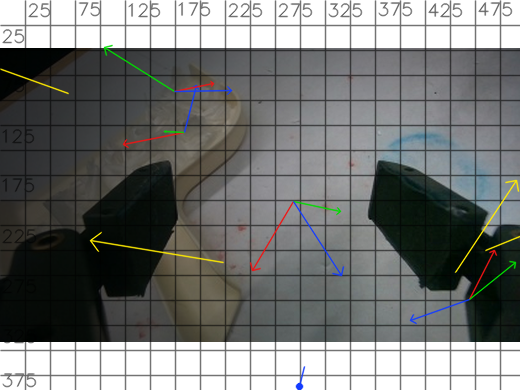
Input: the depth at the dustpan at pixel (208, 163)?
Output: 161 millimeters
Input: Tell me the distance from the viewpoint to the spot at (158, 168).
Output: 98 millimeters
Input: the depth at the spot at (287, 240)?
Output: 135 millimeters
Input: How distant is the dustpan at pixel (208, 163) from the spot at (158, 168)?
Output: 64 millimeters
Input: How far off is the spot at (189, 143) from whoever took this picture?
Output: 157 millimeters
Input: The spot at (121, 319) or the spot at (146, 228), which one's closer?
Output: the spot at (146, 228)
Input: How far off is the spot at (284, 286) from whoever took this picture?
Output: 124 millimeters
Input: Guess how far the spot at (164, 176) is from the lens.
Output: 96 millimeters
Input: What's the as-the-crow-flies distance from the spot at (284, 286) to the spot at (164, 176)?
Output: 73 millimeters
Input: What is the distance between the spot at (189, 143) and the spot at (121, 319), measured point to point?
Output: 101 millimeters
